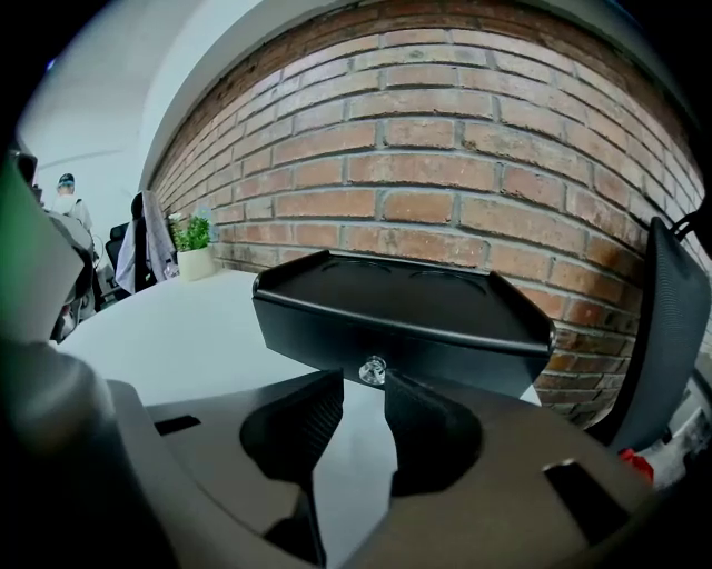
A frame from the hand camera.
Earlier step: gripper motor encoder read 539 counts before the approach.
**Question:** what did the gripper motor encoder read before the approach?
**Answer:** The gripper motor encoder read 539 counts before the approach.

**Question:** Is the small shiny knob seen at (374, 369) nearer the camera than the spot at pixel (474, 340) is? Return JSON.
**Answer:** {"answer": false}

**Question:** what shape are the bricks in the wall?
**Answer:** rectangular

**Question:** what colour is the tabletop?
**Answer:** white

**Question:** Depth estimate for the spot at pixel (389, 151), please. [millimeters] Return JSON.
**Answer:** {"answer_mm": 226}

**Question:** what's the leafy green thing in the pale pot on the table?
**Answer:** a potted plant

